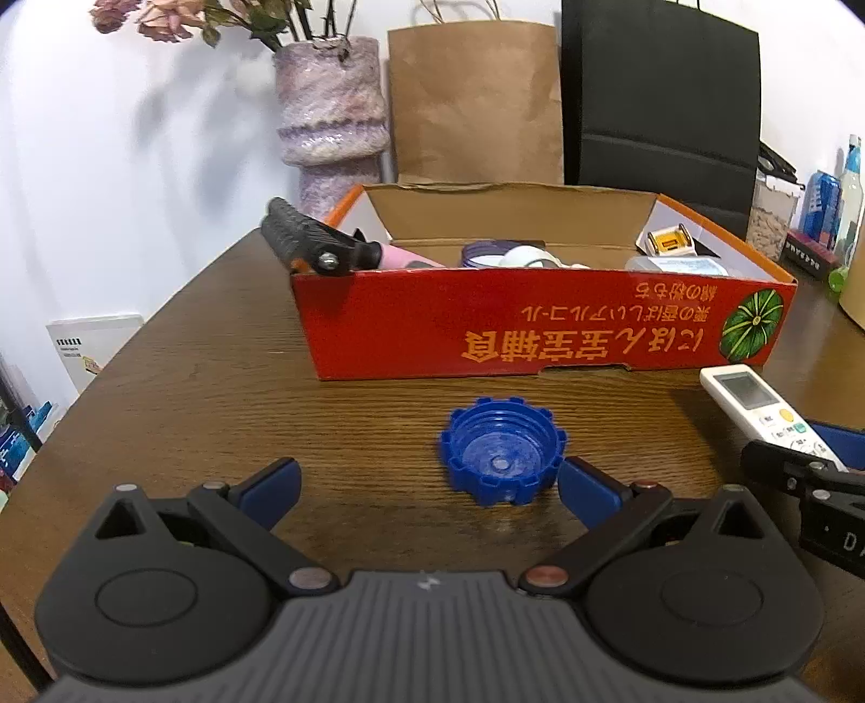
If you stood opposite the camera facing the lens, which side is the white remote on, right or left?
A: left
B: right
A: left

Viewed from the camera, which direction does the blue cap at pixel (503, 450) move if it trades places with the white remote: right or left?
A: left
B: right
B: right

